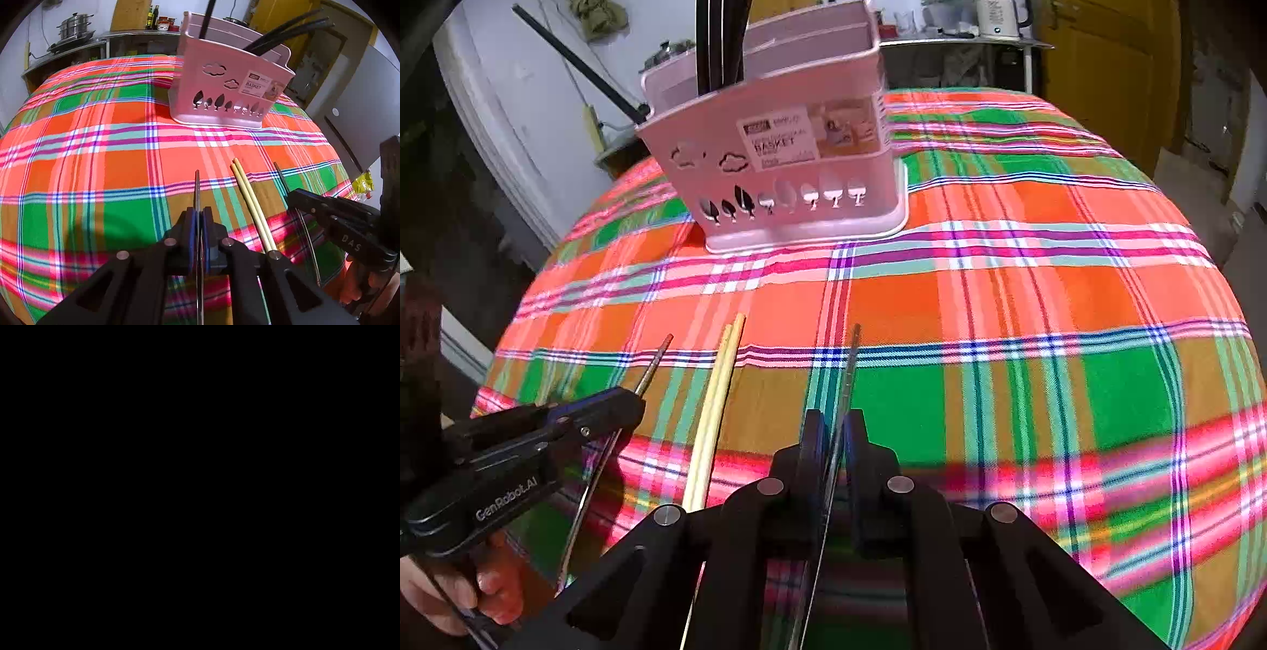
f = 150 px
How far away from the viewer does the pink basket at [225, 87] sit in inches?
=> ~6.1 inches.
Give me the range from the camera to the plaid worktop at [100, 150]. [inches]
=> ~5.3 inches.
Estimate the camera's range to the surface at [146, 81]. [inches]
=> ~8.6 inches.
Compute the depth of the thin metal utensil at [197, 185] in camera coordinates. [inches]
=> ~5.4 inches.
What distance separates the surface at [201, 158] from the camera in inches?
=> ~6.4 inches.
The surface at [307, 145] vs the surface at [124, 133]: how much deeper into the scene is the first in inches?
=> ~3.3 inches.
